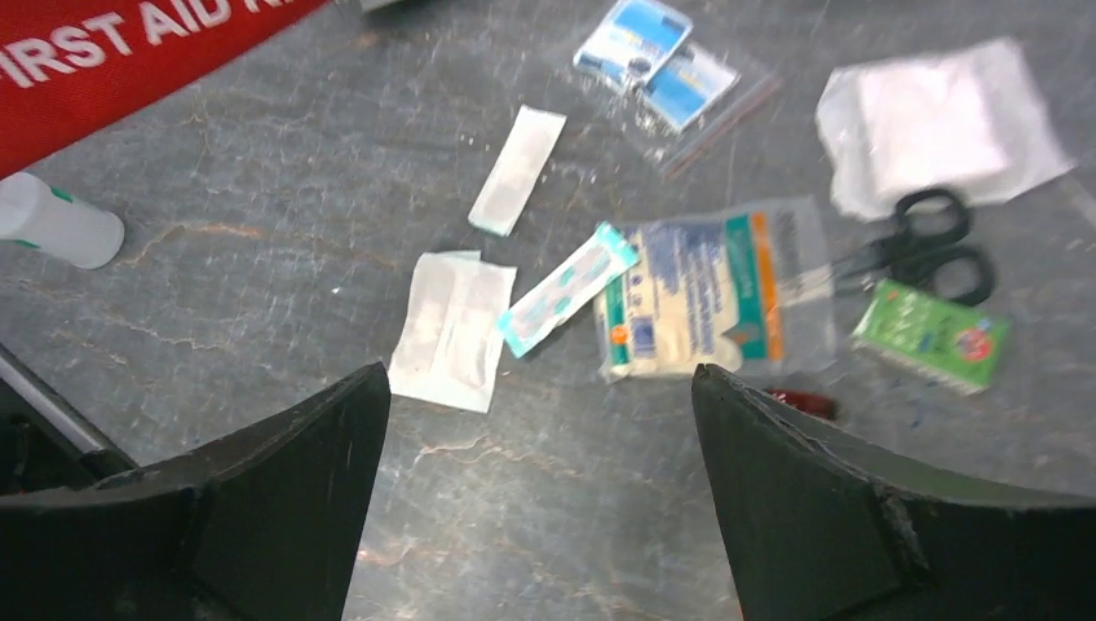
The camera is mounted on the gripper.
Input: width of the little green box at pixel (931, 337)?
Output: The little green box at pixel (931, 337): about 0.038 m.
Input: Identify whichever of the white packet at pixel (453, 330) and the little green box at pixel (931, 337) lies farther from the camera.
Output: The white packet is more distant.
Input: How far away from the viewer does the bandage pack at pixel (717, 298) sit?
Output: Close to 0.295 m.
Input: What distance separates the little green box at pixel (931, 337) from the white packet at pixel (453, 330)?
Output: Straight line: 0.244 m.
